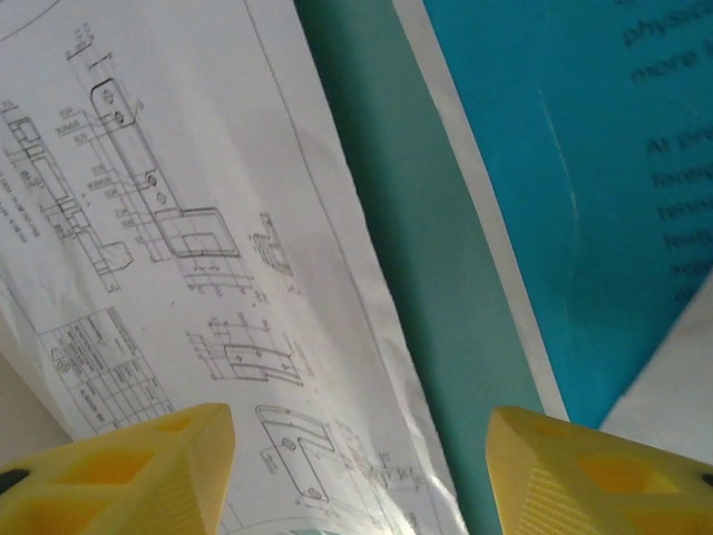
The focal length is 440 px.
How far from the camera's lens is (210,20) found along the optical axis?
0.376ft

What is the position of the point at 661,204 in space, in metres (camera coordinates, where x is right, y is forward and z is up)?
(0.060, 0.085, 0.012)

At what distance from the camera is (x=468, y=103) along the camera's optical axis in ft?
0.31

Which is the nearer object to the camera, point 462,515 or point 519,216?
point 519,216

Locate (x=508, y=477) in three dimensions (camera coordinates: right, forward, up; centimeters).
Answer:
(2.9, 8.2, -4.0)

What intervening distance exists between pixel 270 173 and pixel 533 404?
0.10m

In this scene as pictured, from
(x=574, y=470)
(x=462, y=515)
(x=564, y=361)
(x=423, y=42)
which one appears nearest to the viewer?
(x=574, y=470)

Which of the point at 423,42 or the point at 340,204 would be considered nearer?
the point at 423,42

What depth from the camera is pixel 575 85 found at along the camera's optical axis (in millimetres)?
82

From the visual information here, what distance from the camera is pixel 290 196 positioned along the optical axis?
0.445ft

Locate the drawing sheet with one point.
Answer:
(167, 223)

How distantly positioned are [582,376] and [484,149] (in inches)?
2.59

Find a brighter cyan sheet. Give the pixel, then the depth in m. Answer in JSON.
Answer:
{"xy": [579, 167], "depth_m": 0.089}

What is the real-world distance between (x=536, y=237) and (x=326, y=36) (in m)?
0.07

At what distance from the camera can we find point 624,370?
0.11m

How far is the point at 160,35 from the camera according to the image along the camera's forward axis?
126mm

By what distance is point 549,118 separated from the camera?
0.285 feet

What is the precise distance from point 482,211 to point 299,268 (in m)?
0.07

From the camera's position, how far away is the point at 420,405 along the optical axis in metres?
0.16
